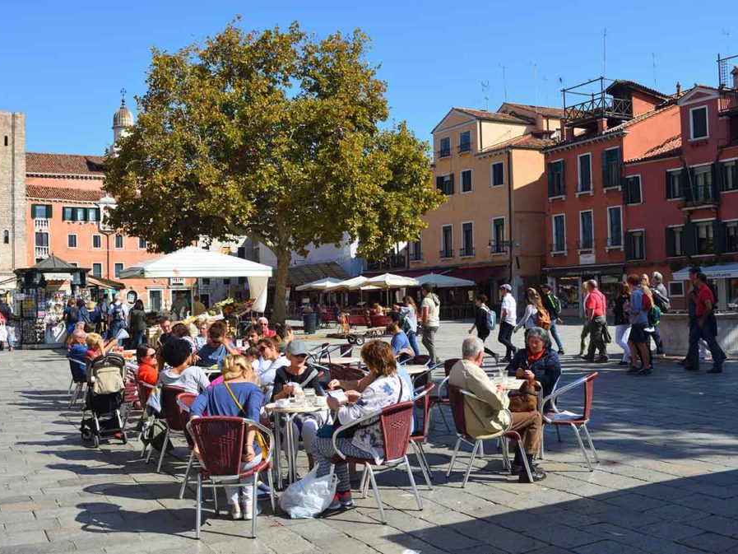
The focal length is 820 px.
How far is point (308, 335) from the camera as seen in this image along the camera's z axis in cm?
2905

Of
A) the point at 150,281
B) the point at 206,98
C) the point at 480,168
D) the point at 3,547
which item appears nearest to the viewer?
the point at 3,547

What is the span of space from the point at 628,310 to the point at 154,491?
33.2 feet

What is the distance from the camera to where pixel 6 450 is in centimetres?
823

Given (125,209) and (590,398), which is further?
(125,209)

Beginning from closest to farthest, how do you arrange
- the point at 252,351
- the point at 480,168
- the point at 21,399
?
1. the point at 252,351
2. the point at 21,399
3. the point at 480,168

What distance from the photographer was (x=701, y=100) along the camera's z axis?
3618 centimetres

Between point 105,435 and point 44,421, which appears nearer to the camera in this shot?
point 105,435

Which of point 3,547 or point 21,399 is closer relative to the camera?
point 3,547

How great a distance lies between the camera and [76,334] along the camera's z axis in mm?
10960

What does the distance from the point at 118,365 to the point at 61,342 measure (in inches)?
723

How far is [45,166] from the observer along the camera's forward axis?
7197 centimetres

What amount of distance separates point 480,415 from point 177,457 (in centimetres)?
322

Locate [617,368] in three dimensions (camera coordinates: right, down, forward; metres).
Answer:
(4.36, 1.60, 14.51)

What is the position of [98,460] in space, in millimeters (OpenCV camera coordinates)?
(-2571, 1742, 7772)

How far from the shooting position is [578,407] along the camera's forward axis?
10.2m

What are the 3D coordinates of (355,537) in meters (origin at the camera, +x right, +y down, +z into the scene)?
(-0.09, 1.63, 5.16)

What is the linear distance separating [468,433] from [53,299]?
22001 mm

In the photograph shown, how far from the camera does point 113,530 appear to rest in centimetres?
536

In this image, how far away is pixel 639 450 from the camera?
7486 mm

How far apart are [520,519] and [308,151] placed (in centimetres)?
2041

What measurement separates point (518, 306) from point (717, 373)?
30807mm

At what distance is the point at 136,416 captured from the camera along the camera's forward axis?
10691 mm
